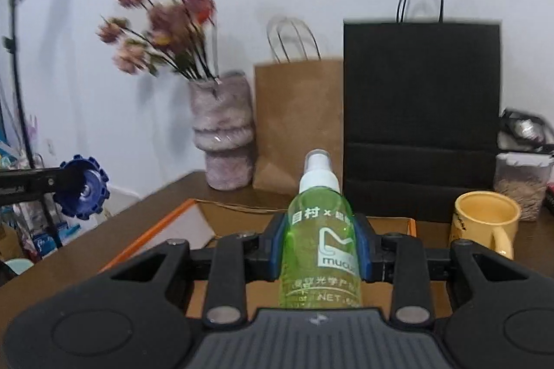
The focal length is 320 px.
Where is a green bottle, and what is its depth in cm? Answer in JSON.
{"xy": [320, 272], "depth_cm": 10.2}
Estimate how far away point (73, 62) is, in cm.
96.5
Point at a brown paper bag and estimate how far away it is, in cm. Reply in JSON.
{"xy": [298, 95], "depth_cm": 60.3}
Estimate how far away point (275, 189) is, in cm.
65.3
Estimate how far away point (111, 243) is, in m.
0.460
